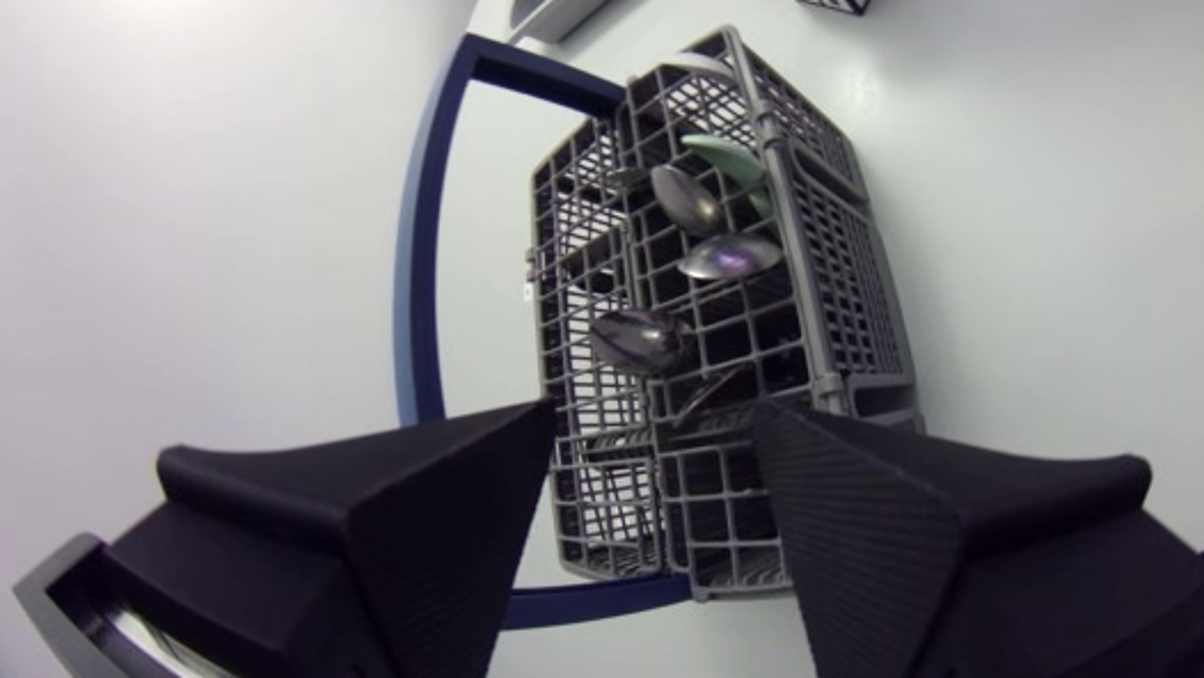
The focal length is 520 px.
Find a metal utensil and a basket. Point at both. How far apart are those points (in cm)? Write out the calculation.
Metal utensil: at (738, 255), depth ~ 16.3 cm
Basket: at (662, 509), depth ~ 18.1 cm
Gap across the image ~ 9.7 cm
Depth gap = 18.1 - 16.3 = 1.8 cm
Straight-line distance = sqrt(gap across the image**2 + depth gap**2) = sqrt(9.7**2 + 1.8**2) = 9.9 cm
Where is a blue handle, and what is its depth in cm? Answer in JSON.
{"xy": [488, 62], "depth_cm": 19.2}
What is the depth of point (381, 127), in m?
0.72
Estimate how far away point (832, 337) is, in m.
0.17
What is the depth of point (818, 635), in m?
0.07
